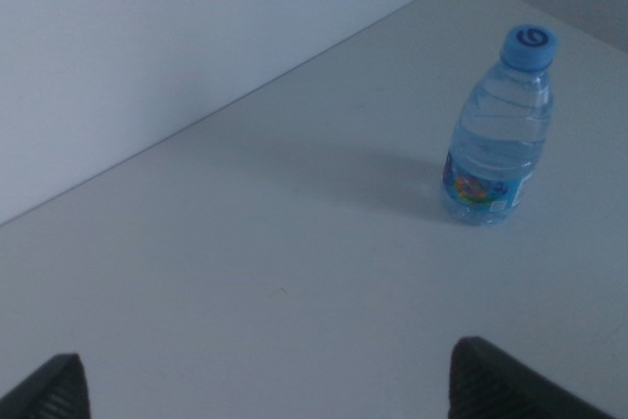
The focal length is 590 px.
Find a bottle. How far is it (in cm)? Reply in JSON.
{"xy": [499, 132], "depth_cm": 42.1}
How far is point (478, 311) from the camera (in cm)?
45.1
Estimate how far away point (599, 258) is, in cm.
47.4
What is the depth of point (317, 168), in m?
0.56
